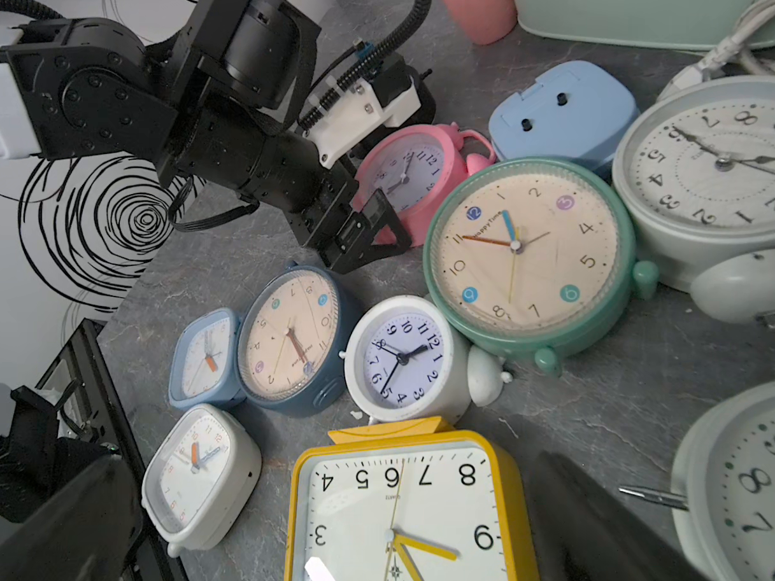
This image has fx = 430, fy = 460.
> If the end effector travels 10 centimetres straight along where it's pointed, does it stop short of the pink alarm clock? Return a boolean.
true
> If the gripper were to line up with the pink alarm clock, would it shift left or right? Tell me briefly.
Right, that's it.
